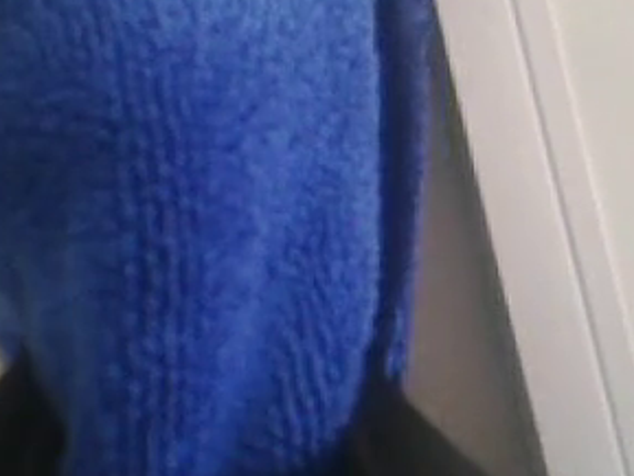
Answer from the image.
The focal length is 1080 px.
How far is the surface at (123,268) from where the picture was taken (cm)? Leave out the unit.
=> 9.0
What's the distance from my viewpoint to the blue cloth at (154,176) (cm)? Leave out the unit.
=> 8.9
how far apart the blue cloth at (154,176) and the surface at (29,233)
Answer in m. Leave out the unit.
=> 0.013
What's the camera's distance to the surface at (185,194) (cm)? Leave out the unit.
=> 9.0
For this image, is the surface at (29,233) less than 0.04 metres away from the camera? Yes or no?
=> no
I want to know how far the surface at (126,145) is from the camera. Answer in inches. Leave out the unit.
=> 3.5
